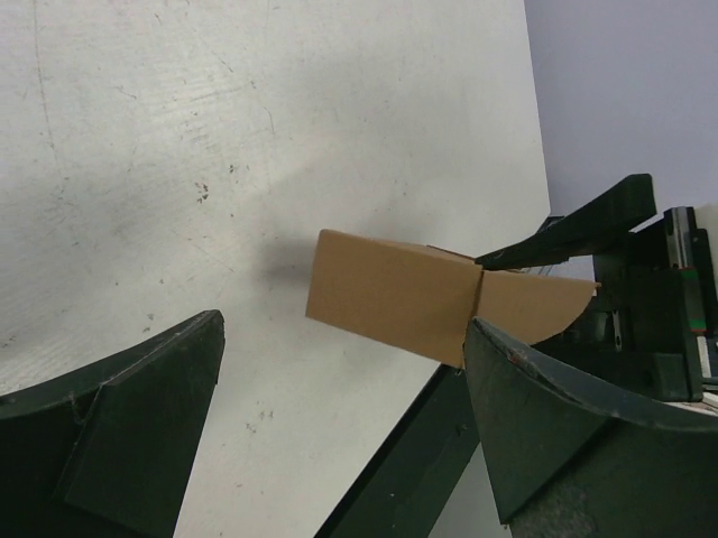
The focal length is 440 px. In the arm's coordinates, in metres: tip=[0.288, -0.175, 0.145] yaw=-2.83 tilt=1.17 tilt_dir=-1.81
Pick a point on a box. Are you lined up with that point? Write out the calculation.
Box: at (407, 296)
Going straight down, the gripper lands at: (155, 306)
Error right in the picture ~ 0.080 m
Error up in the picture ~ 0.008 m
Picture right, in the arm's axes = (cos(yaw), sin(yaw)) = (cos(-2.83), sin(-2.83)) = (-0.952, -0.307)
Picture up, in the arm's axes = (-sin(yaw), cos(yaw)) = (0.307, -0.952)
Move = error right * picture right + error up * picture up = 0.080 * (-0.952, -0.307) + 0.008 * (0.307, -0.952) = (-0.074, -0.032) m
Target = tip + move = (0.288, -0.175) + (-0.074, -0.032) = (0.214, -0.207) m
Distance to move = sqrt((-0.074)**2 + (-0.032)**2) = 0.081 m
Lined up (within 0.02 m)? 0.081 >= 0.02, so no
